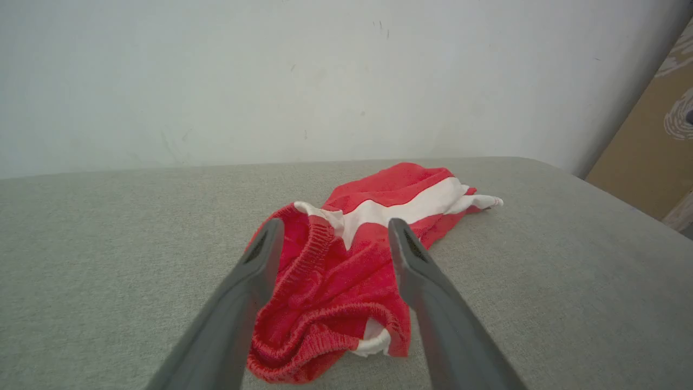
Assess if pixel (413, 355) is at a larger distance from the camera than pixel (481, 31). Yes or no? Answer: no
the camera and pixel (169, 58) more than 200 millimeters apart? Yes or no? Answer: yes
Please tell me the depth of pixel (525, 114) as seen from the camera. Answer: 703 millimeters, roughly.
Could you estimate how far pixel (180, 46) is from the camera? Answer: The camera is 417 millimeters from pixel (180, 46).
